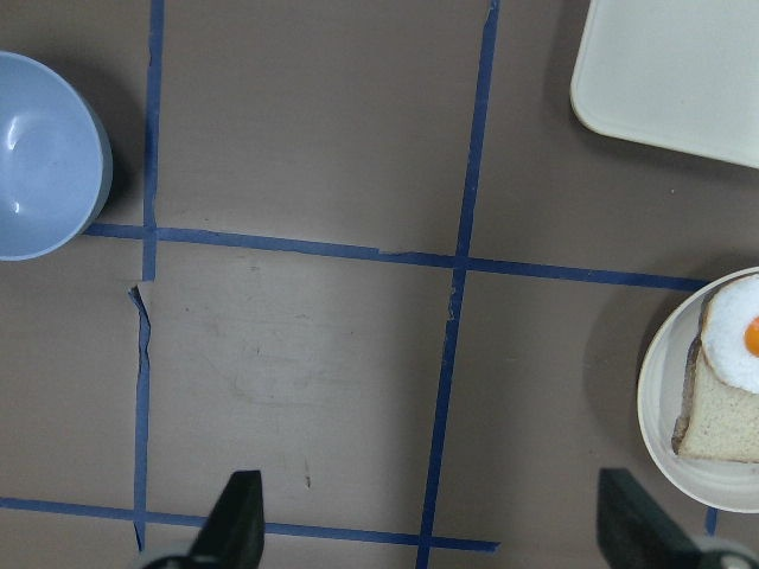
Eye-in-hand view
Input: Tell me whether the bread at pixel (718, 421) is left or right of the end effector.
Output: Right.
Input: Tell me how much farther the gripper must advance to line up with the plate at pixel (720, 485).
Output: 10.8 inches.
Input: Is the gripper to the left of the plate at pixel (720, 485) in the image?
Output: Yes.
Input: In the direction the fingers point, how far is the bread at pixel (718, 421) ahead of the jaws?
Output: 10.4 inches.
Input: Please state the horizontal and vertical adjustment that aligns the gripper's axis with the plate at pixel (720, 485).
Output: Right 10.2 inches, down 5.3 inches.
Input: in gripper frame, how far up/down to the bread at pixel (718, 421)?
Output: Down 3.1 inches.
